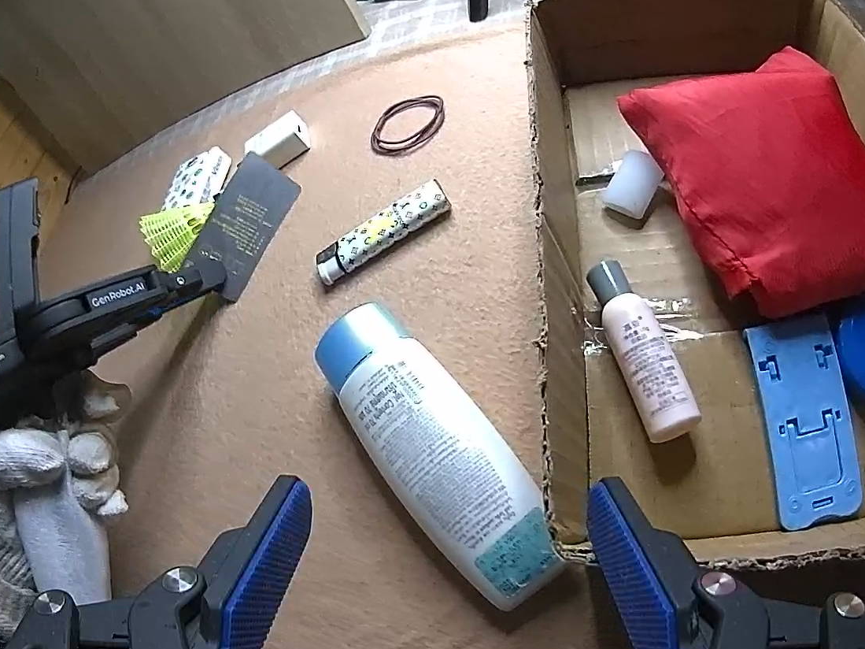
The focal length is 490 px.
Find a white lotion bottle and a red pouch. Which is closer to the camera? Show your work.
White lotion bottle: pixel (435, 439), depth ≈ 18.2 cm
Red pouch: pixel (776, 179), depth ≈ 14.2 cm
Comparison: 14.2 < 18.2
Closer to the camera: red pouch
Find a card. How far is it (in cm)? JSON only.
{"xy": [253, 220], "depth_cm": 30.3}
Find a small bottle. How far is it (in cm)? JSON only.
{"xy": [642, 354], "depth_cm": 16.1}
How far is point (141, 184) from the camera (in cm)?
45.9
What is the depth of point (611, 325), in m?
0.172
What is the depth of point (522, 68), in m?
0.275
